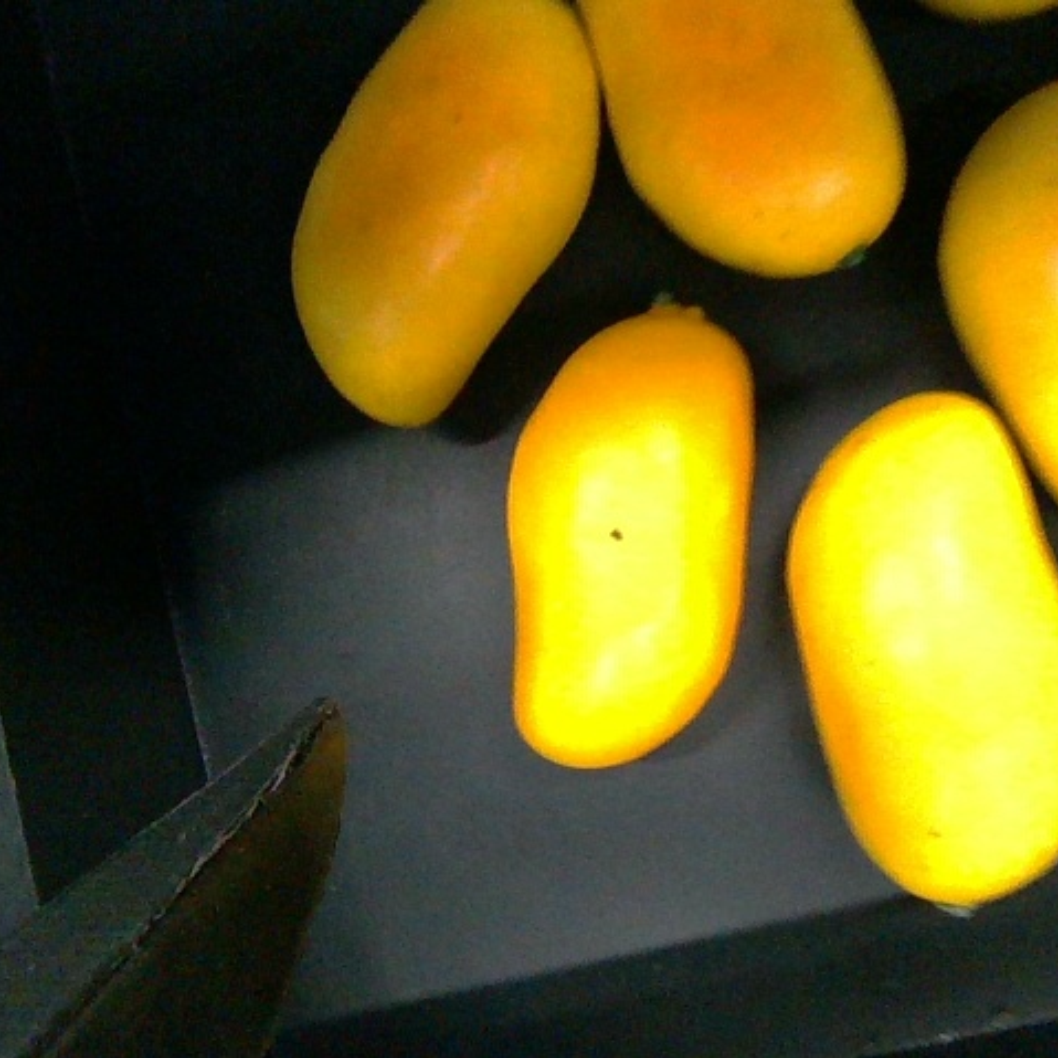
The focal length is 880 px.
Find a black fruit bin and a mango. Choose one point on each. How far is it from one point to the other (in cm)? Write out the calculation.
Black fruit bin: pixel (182, 546), depth ≈ 26.7 cm
Mango: pixel (451, 177), depth ≈ 21.0 cm
Gap in the image plane ≈ 12.9 cm
Depth gap = 26.7 − 21.0 = 5.7 cm
Total distance = √(gap in the image plane² + depth gap²) = √(12.9² + 5.7²) = 14.1 cm
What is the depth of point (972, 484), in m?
0.192
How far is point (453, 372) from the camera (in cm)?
22.6
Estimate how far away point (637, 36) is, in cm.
21.6
